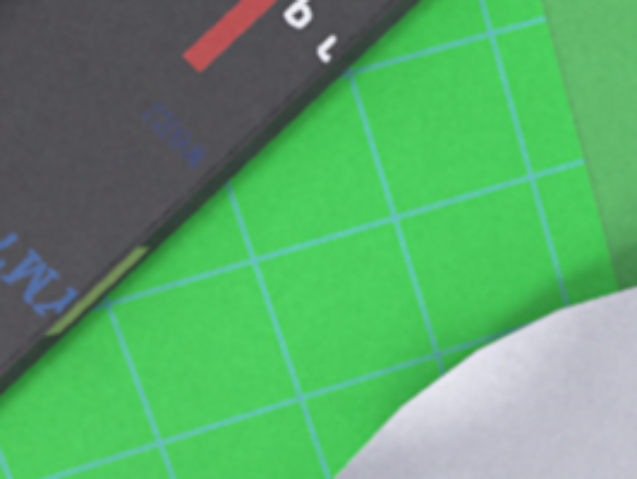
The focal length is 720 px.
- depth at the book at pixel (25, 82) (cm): 14.5
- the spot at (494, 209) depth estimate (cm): 15.2
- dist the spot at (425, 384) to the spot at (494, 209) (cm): 4.0
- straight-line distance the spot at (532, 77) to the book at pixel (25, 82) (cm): 9.6
